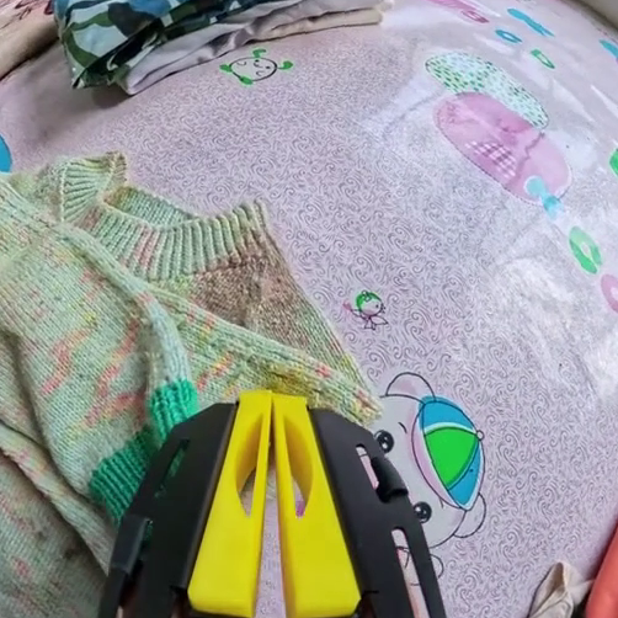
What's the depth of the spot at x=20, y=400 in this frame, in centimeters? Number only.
18.3
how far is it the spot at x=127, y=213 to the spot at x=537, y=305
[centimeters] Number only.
35.6
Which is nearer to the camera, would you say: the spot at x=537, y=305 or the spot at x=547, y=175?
spot at x=537, y=305
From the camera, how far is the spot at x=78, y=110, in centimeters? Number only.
35.0
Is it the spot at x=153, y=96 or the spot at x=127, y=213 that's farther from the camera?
spot at x=153, y=96
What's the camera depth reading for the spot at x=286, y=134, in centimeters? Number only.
32.4
